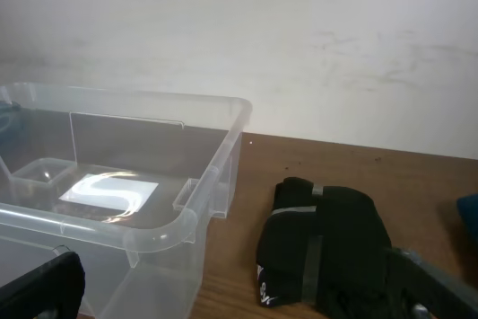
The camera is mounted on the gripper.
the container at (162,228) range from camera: 6.8 in.
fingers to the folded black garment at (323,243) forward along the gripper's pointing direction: 5.8 in.
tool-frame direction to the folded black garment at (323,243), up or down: Down.
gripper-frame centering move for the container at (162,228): 1.4 in to the left / 1.5 in down.
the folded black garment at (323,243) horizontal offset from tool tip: 3.8 in to the right.
